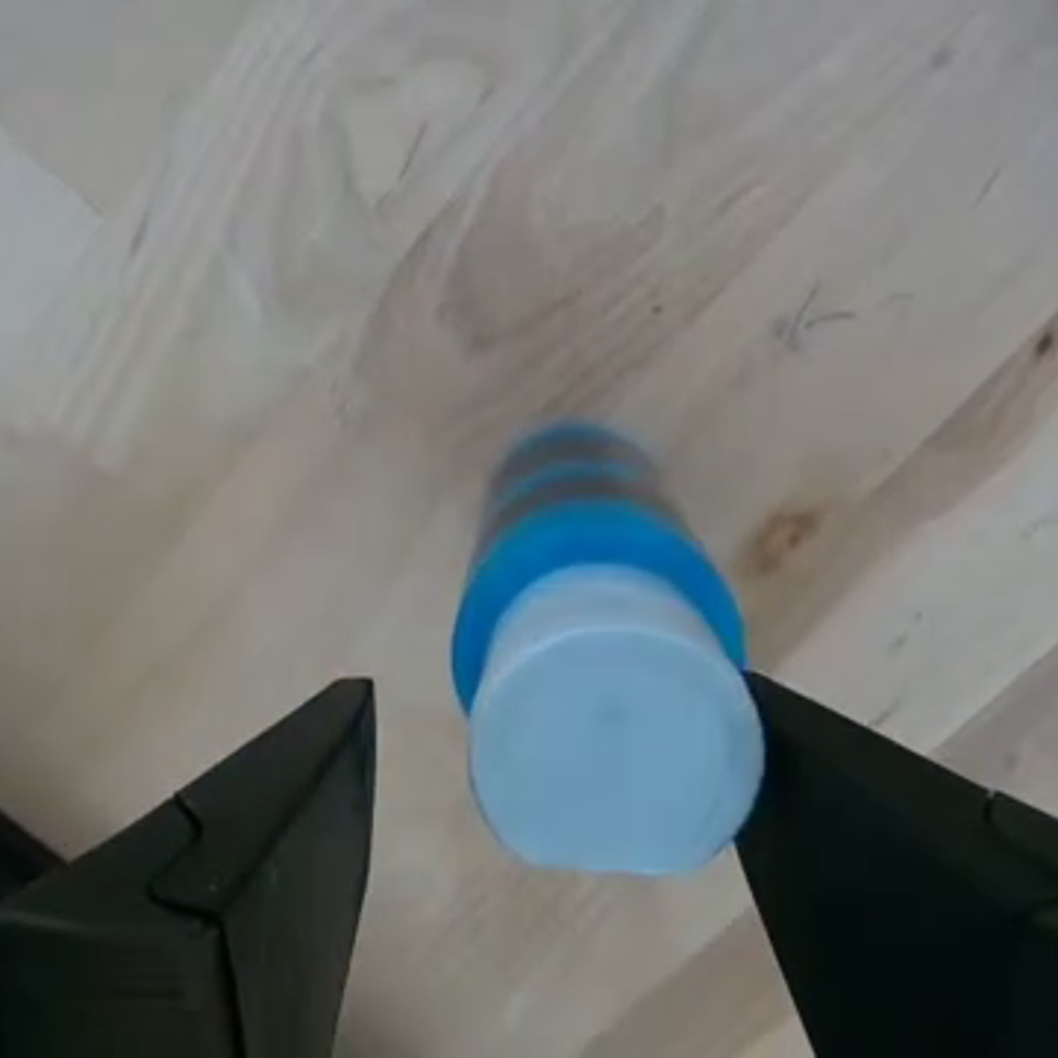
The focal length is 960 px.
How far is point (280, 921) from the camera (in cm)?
6.9
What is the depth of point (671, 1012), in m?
0.209
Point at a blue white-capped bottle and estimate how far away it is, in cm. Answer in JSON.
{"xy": [598, 645], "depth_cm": 8.2}
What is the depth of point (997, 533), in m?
0.175
